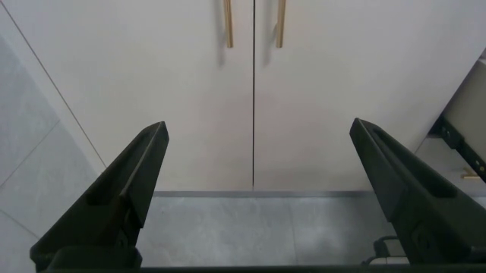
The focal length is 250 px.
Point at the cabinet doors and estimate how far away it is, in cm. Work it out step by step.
Pixel: (326, 98)
Opposite edges: (255, 95), (451, 95)
Apparent span = 451 - 255 = 196 px
True span ≈ 36.2 cm
Depth = focal length * true span / apparent span = 250 * 36.2 / 196 = 46.2 cm
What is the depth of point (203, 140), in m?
0.527
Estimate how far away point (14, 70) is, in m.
0.388
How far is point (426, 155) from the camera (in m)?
0.574
